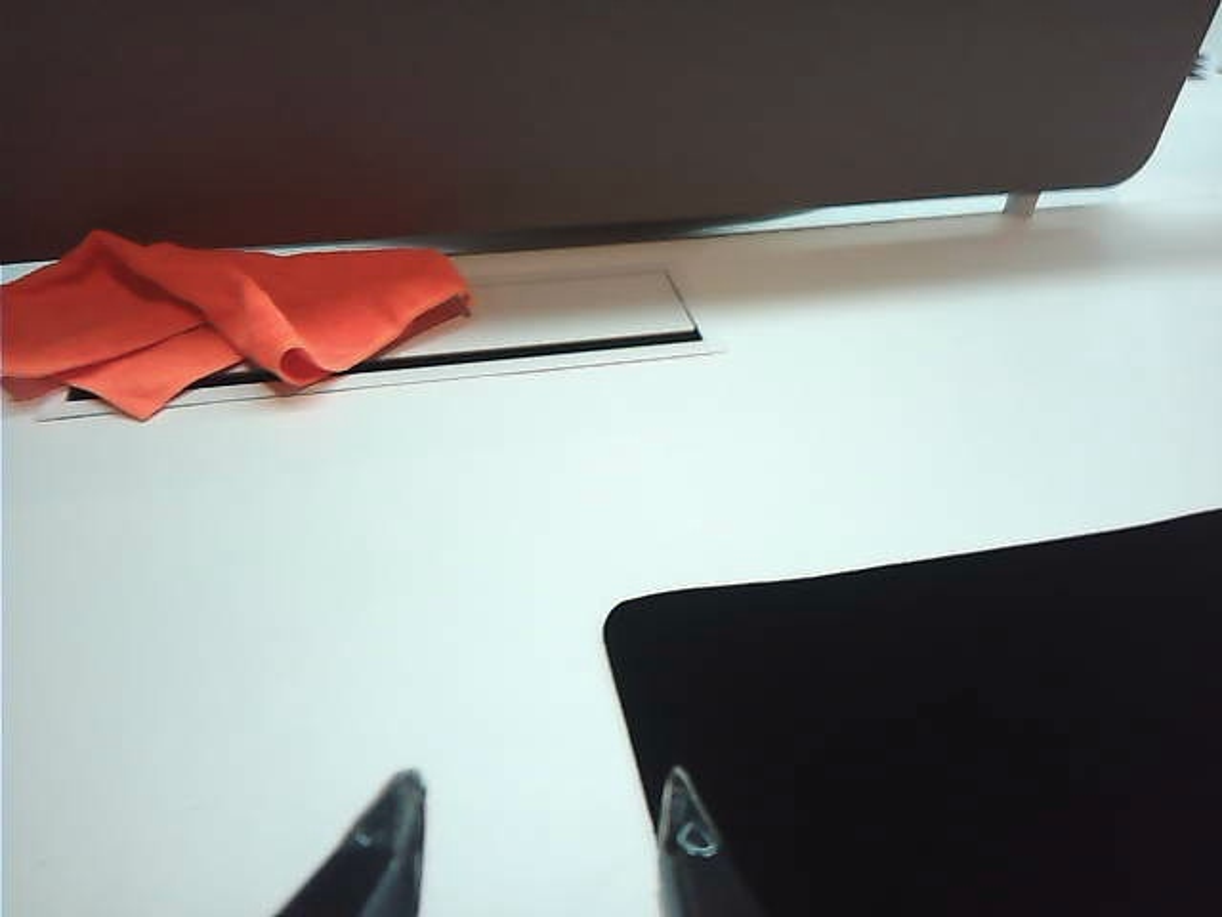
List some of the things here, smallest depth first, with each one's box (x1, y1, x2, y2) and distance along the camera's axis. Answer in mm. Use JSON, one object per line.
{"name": "black desk mat", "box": [605, 512, 1222, 917], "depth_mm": 348}
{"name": "dark desk divider panel", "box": [0, 0, 1216, 260], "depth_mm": 532}
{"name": "orange cloth", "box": [0, 231, 468, 418], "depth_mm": 537}

